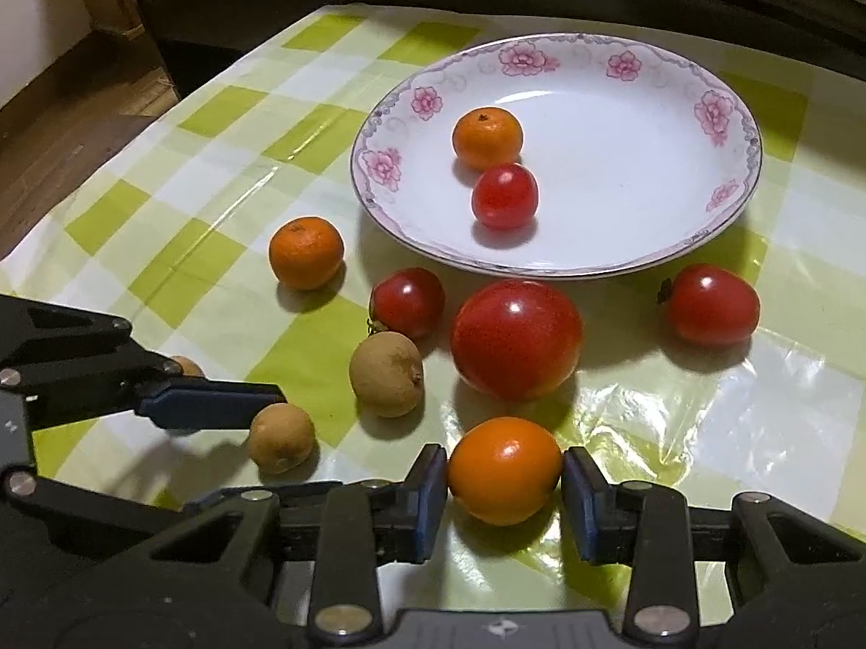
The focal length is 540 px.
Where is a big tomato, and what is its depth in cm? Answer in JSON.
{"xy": [517, 337], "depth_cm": 16.4}
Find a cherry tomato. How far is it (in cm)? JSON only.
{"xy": [505, 196], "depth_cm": 20.8}
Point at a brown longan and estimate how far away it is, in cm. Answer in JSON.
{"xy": [281, 436], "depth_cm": 16.8}
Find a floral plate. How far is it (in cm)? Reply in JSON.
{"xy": [651, 69], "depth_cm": 25.6}
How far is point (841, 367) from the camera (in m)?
0.178
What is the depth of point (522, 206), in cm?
20.9
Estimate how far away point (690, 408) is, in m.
0.180
